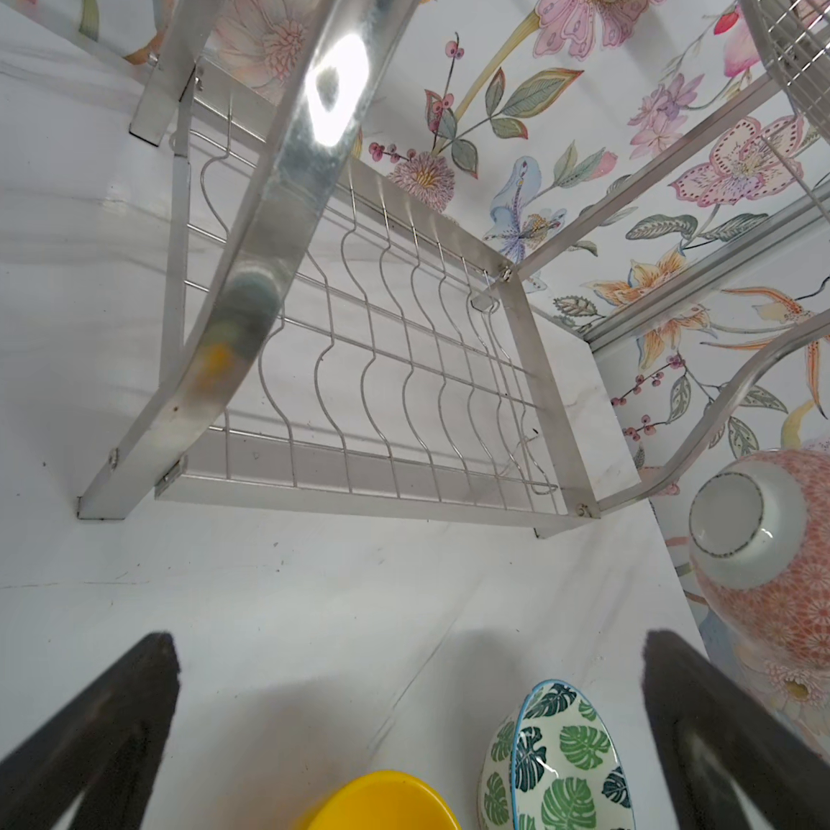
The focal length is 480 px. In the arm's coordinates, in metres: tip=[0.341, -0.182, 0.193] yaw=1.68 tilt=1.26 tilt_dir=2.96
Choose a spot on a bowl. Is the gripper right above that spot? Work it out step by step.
Bowl: pixel (803, 565)
Where the gripper would land: (122, 740)
Error right in the image ≈ 0.229 m
Error up in the image ≈ 0.064 m
Image right, in the arm's axes = (cos(yaw), sin(yaw)) = (cos(1.68), sin(1.68)) = (-0.109, 0.994)
Image up, in the arm's axes = (-sin(yaw), cos(yaw)) = (-0.994, -0.109)
Move = error right · image right + error up · image up = 0.229 · (-0.109, 0.994) + 0.064 · (-0.994, -0.109) = (-0.089, 0.221) m
Goal = tip + move = (0.341, -0.182) + (-0.089, 0.221) = (0.252, 0.039) m
Distance to move = √((-0.089)² + 0.221²) = 0.238 m
Lined up (within 0.02 m)? 0.238 ≥ 0.02, so no
